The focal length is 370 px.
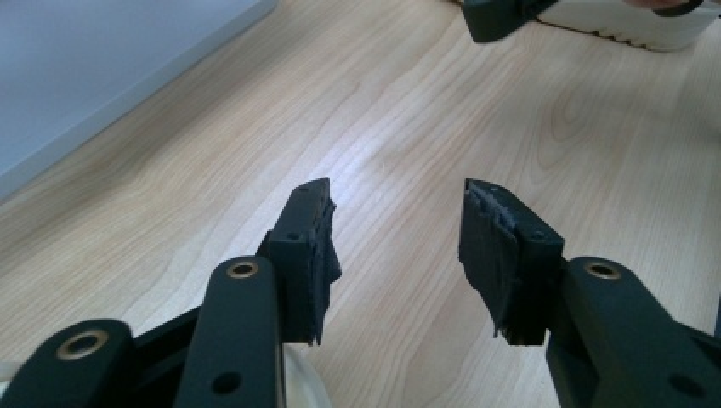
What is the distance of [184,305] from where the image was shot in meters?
0.168

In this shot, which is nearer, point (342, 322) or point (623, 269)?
point (623, 269)

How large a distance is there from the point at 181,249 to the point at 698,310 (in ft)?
0.950

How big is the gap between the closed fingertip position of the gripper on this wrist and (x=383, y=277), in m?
0.087

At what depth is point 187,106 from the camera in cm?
21.6

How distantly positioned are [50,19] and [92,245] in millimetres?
145

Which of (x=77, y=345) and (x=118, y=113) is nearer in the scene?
(x=77, y=345)

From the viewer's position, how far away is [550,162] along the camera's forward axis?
0.245 meters

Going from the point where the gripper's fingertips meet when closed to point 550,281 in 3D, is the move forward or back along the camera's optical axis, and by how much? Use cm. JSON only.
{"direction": "back", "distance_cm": 3.7}

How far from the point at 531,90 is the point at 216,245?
9.52 inches

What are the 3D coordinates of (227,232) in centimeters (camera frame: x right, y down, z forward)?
(-6.8, 1.4, 18.7)

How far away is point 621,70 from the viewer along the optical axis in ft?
0.994

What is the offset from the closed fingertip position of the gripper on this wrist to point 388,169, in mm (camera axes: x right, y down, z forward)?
(7, -23, 109)

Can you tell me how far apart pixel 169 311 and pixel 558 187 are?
0.233 metres

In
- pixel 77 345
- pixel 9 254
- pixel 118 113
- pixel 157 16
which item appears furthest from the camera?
pixel 157 16

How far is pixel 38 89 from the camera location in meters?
0.194

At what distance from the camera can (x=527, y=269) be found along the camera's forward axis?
7.4 cm

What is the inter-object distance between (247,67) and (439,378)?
0.212 meters

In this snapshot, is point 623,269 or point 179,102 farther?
point 179,102

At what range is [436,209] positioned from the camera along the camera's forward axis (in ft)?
0.701

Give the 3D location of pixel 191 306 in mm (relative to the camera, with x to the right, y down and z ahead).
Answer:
(-78, 47, 168)

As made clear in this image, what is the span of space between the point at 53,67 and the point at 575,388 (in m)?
0.271

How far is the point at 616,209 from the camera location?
23.7 cm

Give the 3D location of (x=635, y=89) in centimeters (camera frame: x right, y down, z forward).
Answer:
(22.1, -9.3, 29.5)

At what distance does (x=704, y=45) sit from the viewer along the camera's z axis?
34.0cm

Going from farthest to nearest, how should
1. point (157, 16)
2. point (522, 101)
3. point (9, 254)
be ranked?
point (522, 101)
point (157, 16)
point (9, 254)

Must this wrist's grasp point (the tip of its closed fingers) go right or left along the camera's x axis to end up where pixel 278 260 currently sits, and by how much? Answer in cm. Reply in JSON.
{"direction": "left", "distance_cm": 2.7}
